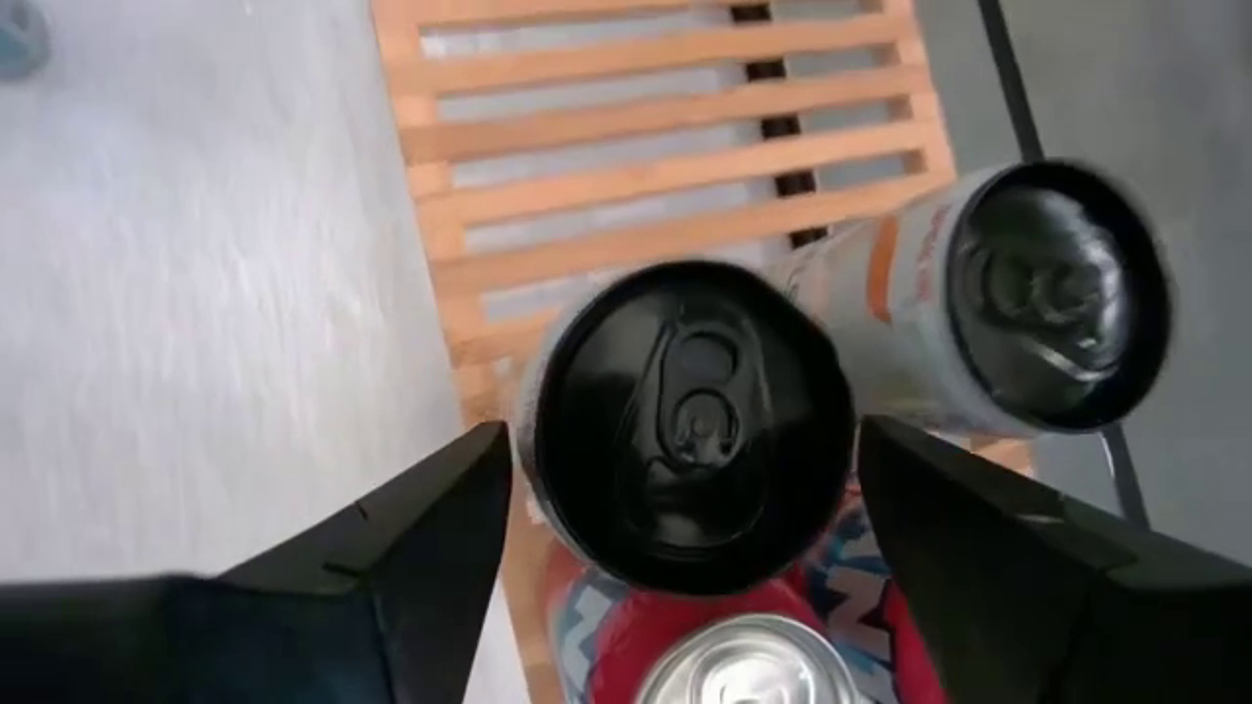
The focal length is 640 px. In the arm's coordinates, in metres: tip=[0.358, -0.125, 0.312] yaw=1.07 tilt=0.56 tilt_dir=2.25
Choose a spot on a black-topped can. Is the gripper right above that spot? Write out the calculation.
Black-topped can: at (681, 415)
Where the gripper would land: (685, 460)
Offset right in the image ≈ -0.002 m
Offset up in the image ≈ 0.008 m
Image right, in the arm's axes = (cos(yaw), sin(yaw)) = (cos(1.07), sin(1.07)) = (0.480, 0.877)
Image up, in the arm's axes = (-sin(yaw), cos(yaw)) = (-0.877, 0.480)
Move = offset right × image right + offset up × image up = -0.002 × (0.480, 0.877) + 0.008 × (-0.877, 0.480) = (-0.008, 0.002) m
Target = tip + move = (0.358, -0.125) + (-0.008, 0.002) = (0.350, -0.123) m
Length of the move = √((-0.008)² + 0.002²) = 0.008 m
Lined up (within 0.02 m)? 0.008 < 0.02, so yes
